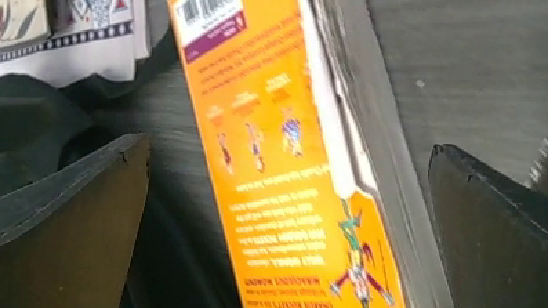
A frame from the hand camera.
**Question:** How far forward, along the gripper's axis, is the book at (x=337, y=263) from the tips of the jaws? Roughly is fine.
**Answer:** Around 1 cm to go.

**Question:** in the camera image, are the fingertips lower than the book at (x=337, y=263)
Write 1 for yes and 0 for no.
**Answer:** 0.

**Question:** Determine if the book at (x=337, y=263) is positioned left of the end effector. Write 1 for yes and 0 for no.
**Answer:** 0

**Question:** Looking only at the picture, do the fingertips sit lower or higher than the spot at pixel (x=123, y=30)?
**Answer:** In the picture, the fingertips appear lower than the spot at pixel (x=123, y=30).

